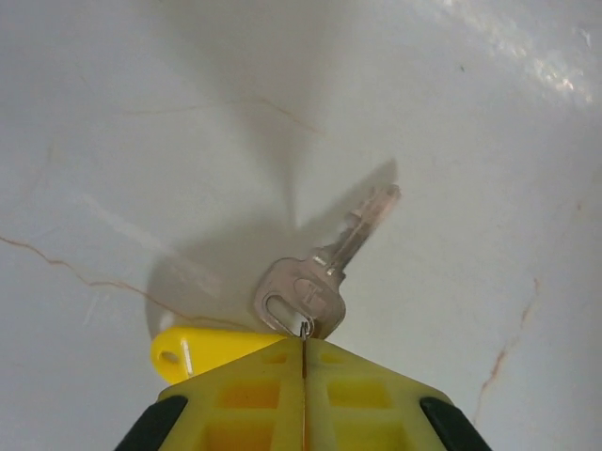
Could you estimate how far the table at <470, 141> is from the camera?
Answer:
4.0 inches
Estimate how far the table at <470, 141> lies from the yellow key at <315, 282> in the physical scene.
Answer:
2.3 inches
I need to know if the yellow key at <315, 282> is closer than 6 inches to the camera. (Y/N)
Answer:
Y
Along the viewing direction, how far away is the surface at <399, 209>?
Answer:
4.1 inches
Report the depth value at the surface at <507, 237>.
Answer:
4.2 inches
